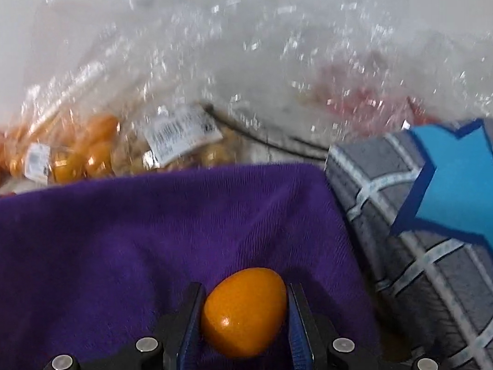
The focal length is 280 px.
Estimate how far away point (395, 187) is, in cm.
12.4
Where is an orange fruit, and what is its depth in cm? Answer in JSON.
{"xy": [243, 313], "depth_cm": 9.8}
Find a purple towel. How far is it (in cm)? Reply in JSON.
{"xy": [82, 266], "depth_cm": 16.7}
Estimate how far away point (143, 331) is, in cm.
13.5
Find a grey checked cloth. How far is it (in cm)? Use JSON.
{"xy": [451, 305], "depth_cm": 8.6}
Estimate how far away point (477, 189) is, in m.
0.132
